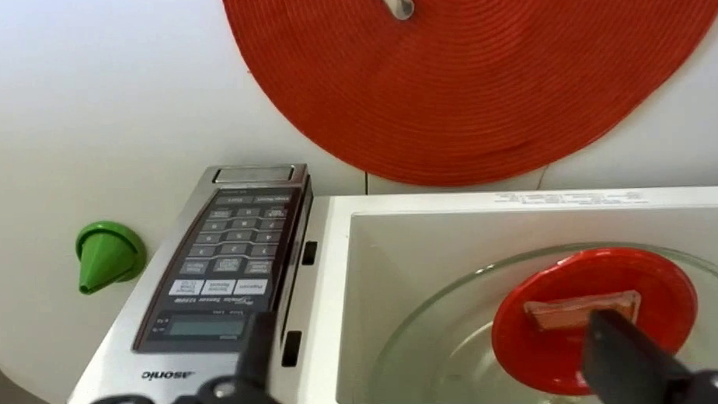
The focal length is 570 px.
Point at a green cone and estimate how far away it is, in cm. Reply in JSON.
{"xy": [107, 259], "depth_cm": 54.6}
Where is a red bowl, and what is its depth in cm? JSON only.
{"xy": [525, 358], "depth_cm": 47.4}
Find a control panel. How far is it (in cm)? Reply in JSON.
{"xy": [230, 247], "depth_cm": 38.0}
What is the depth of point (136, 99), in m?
0.490
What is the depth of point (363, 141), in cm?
49.6
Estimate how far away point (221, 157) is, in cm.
51.5
